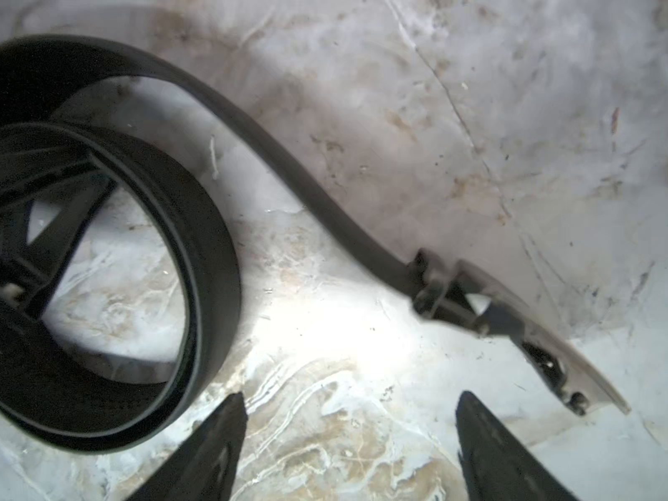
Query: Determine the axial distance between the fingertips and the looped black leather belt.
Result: about 4.2 centimetres
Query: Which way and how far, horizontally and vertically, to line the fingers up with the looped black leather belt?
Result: left 12.0 centimetres, up 7.1 centimetres
